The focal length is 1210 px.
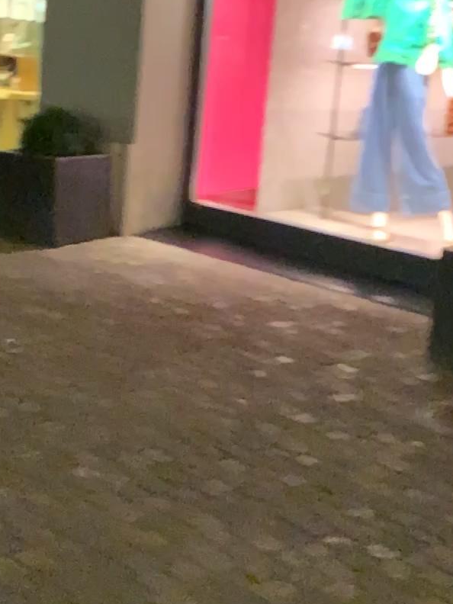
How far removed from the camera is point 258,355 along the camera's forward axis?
4.98 m

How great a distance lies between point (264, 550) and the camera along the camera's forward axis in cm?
325

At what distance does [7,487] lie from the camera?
3.55 meters

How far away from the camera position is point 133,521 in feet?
11.1

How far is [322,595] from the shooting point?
302 centimetres

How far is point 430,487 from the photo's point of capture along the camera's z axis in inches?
148
